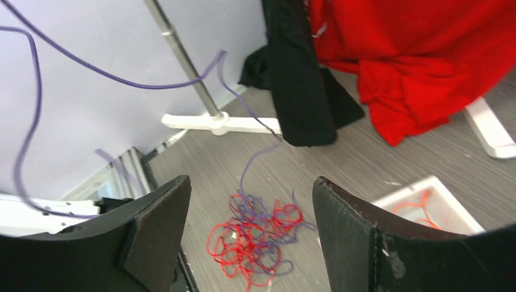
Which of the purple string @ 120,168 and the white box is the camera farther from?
purple string
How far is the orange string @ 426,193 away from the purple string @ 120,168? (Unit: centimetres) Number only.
69.2
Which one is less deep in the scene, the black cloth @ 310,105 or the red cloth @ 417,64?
black cloth
